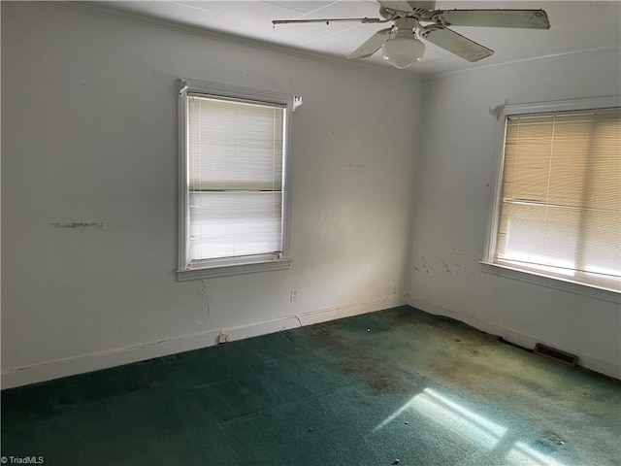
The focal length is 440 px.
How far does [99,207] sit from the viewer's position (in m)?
3.03

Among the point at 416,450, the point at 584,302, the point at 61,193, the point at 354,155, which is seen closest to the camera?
the point at 416,450

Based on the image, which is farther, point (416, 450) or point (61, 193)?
point (61, 193)

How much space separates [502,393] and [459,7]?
8.43 feet

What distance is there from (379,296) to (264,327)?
1.44 meters

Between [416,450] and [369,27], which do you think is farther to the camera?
[369,27]

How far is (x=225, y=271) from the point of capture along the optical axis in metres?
3.64

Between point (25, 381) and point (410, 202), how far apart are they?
381cm

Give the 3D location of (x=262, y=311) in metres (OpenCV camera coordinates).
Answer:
(-0.43, 0.70, 3.92)

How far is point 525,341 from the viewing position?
3.91 metres

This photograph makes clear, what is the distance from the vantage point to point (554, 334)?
12.2 feet

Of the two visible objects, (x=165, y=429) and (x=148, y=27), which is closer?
(x=165, y=429)

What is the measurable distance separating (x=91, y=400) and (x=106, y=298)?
701 millimetres

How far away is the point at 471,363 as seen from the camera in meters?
3.55

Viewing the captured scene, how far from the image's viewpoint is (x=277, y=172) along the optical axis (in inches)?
151

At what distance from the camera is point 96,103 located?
295 centimetres

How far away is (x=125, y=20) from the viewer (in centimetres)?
298

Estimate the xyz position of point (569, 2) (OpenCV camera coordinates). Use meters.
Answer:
(1.43, -1.28, 2.43)

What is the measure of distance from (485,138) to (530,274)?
132cm

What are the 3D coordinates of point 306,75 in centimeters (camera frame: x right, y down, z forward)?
(-4, -139, 386)

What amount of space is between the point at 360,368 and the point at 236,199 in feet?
5.51

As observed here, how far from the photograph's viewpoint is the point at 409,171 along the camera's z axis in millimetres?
4770

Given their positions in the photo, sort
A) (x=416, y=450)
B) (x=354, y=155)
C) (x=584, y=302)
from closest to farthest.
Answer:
(x=416, y=450)
(x=584, y=302)
(x=354, y=155)
